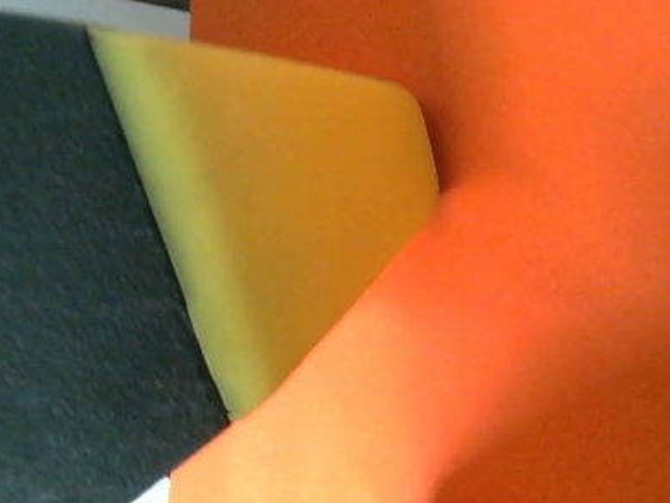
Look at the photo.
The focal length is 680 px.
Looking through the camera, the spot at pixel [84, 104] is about 5.5 cm away.
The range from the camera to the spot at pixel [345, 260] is 7.0 cm.
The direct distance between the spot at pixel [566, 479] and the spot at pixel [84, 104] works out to 6.4 cm.
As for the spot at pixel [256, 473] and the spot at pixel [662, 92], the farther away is the spot at pixel [256, 473].
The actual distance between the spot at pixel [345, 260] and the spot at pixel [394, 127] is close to 1.8 cm.
